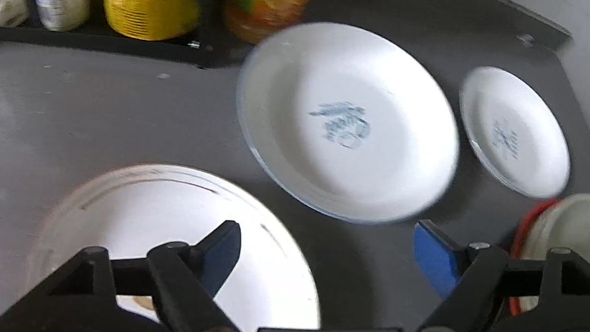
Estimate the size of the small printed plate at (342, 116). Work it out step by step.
Real size ≈ 21.0 cm
Opposite edges: (250, 55), (445, 190)
Size in pixels = √((445 − 250)² + (190 − 55)²) = 237 px
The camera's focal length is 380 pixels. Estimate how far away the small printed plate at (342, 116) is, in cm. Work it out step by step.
Depth = focal length × real size / size in pixels = 380 × 21.0 / 237 = 33.7 cm
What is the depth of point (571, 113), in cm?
53.5
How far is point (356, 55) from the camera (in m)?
0.390
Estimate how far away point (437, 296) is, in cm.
31.0
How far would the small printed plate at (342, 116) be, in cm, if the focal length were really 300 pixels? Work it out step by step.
Depth = focal length × real size / size in pixels = 300 × 21.0 / 237 = 26.6 cm
